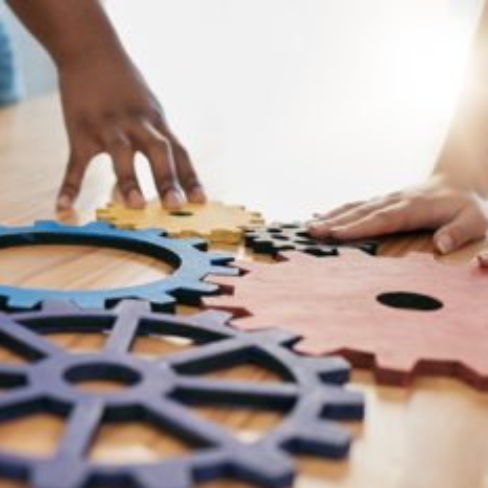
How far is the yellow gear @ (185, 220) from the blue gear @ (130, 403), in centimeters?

38.1 cm

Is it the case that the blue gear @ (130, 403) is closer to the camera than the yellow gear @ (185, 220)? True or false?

true

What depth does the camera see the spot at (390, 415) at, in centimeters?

It's roughly 67.0 cm from the lens.

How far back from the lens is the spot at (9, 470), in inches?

Looks like 23.5 in.

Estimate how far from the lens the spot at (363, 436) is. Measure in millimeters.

Around 649 mm.

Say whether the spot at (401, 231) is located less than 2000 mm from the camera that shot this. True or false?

true

